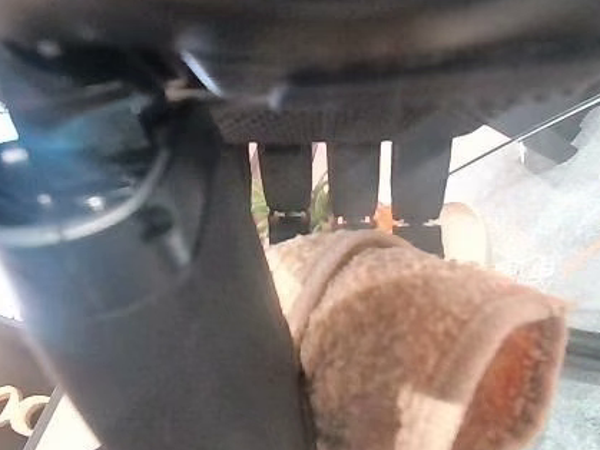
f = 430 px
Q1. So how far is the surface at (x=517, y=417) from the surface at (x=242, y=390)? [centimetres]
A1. 6 cm

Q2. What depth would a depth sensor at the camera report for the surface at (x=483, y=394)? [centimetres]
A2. 9 cm

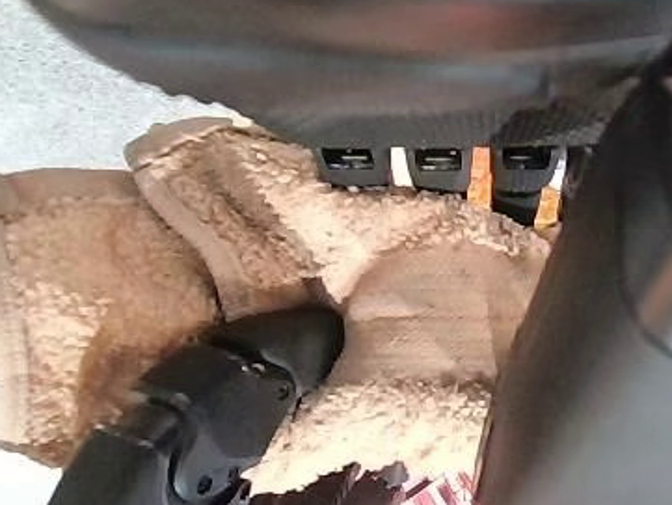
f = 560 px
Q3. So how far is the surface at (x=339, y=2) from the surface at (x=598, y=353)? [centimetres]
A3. 4 cm

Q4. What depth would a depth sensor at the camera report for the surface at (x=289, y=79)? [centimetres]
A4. 7 cm

